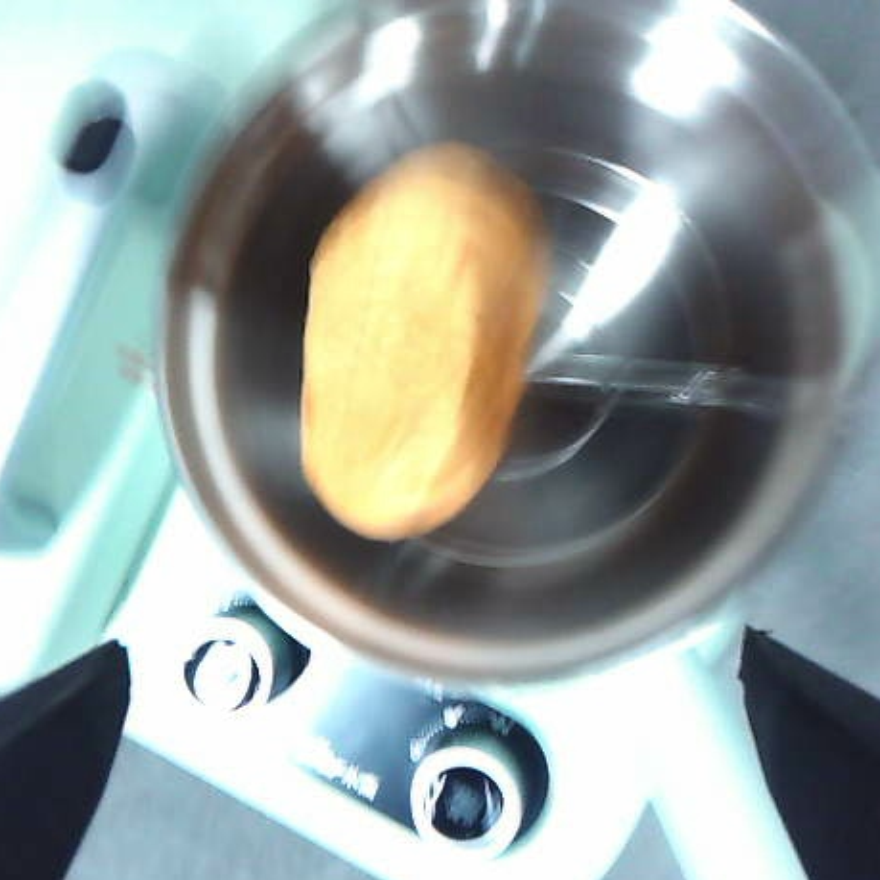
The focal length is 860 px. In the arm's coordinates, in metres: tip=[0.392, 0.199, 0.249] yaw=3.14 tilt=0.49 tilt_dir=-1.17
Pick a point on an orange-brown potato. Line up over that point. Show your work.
Orange-brown potato: pixel (420, 344)
Where the gripper would land: (504, 614)
Gap right in the picture ≈ -0.018 m
Gap up in the picture ≈ 0.061 m
Picture right, in the arm's axes = (cos(yaw), sin(yaw)) = (cos(3.14), sin(3.14)) = (-1.000, 0.002)
Picture up, in the arm's axes = (-sin(yaw), cos(yaw)) = (-0.002, -1.000)
Move = gap right · picture right + gap up · picture up = -0.018 · (-1.000, 0.002) + 0.061 · (-0.002, -1.000) = (0.018, -0.061) m
New position = tip + move = (0.392, 0.199) + (0.018, -0.061) = (0.410, 0.138) m
Distance to move = √(0.018² + (-0.061)²) = 0.064 m
Already lined up (within 0.02 m)? 0.064 ≥ 0.02, so no
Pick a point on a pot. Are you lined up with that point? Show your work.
Pot: pixel (765, 482)
Where the gripper would land: (504, 614)
Gap right in the picture ≈ 0.057 m
Gap up in the picture ≈ 0.030 m
Picture right, in the arm's axes = (cos(yaw), sin(yaw)) = (cos(3.14), sin(3.14)) = (-1.000, 0.002)
Picture up, in the arm's axes = (-sin(yaw), cos(yaw)) = (-0.002, -1.000)
Move = gap right · picture right + gap up · picture up = 0.057 · (-1.000, 0.002) + 0.030 · (-0.002, -1.000) = (-0.057, -0.030) m
New position = tip + move = (0.392, 0.199) + (-0.057, -0.030) = (0.335, 0.169) m
Distance to move = √((-0.057)² + (-0.030)²) = 0.064 m
Lined up (within 0.02 m)? 0.064 ≥ 0.02, so no
